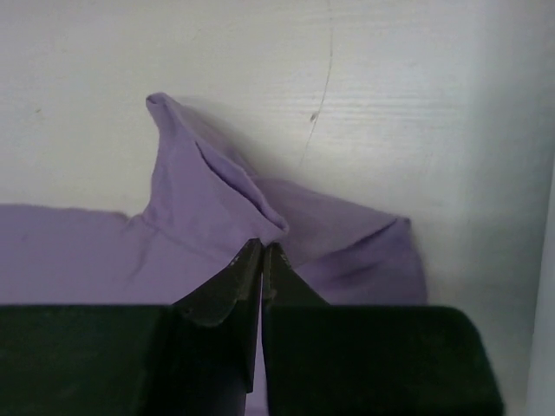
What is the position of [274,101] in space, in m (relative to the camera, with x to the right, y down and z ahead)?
(-0.002, -0.079, 0.242)

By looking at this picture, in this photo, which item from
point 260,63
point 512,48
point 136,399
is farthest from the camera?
point 260,63

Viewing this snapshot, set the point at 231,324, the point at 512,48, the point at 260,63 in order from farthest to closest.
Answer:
the point at 260,63 → the point at 512,48 → the point at 231,324

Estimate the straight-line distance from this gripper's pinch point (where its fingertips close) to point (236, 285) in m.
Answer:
0.06

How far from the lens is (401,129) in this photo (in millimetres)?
215

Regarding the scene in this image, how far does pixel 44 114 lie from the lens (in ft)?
1.04

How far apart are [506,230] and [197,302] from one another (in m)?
0.20

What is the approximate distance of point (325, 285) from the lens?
23.6 cm

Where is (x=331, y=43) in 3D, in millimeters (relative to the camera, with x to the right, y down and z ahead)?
(36, -113, 225)

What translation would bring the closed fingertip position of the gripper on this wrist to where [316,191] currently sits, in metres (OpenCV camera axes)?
(0.033, -0.031, 0.087)

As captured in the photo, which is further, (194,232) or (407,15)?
(194,232)

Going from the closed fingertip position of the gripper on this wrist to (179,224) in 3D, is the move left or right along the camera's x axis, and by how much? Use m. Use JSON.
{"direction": "left", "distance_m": 0.071}

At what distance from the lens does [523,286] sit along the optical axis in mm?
199

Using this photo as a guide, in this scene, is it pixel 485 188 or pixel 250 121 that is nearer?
pixel 485 188

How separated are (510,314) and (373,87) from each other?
0.16m

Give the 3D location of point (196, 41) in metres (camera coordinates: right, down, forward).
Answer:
(-0.062, -0.132, 0.258)

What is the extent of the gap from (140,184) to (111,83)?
3.56 inches

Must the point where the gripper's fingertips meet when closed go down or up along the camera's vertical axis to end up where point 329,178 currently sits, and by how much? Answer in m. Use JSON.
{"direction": "up", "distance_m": 0.041}

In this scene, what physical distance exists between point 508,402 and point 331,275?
0.13 meters

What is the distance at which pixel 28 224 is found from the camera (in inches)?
13.39

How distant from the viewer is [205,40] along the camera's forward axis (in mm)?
256

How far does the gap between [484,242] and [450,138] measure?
67 millimetres

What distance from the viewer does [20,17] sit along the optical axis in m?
0.32

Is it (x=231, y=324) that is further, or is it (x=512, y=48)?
(x=512, y=48)

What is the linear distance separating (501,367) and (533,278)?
0.194 ft

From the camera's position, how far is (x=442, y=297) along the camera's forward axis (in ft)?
0.70

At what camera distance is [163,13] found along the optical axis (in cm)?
26.5
